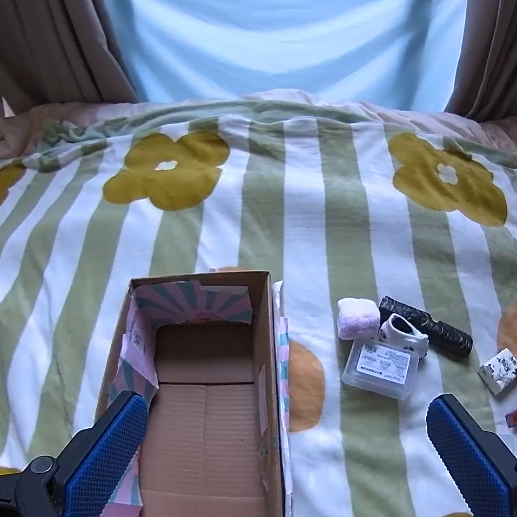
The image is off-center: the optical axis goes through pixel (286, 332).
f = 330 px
(1) Estimate the camera-relative 3D coordinates of the patterned tissue pack. Units: centimeters. Axes: x forward, y left, z up.
Solution: [38.2, -28.8, -9.5]
(2) Estimate where the small white sock is relative to the camera in 3D, returning x, y, z in centimeters with axes x forward, y left, z up.
Solution: [39.7, -14.2, -4.1]
(3) In the camera's frame, with x forward, y left, z up, what is the (x, y, z) position of the pink puff in centimeters?
Solution: [39.1, -8.3, -1.8]
(4) How is the black roll positioned relative to the camera? Give its x, y, z in centimeters, where the axes are x forward, y left, z up.
Solution: [42.3, -19.1, -3.2]
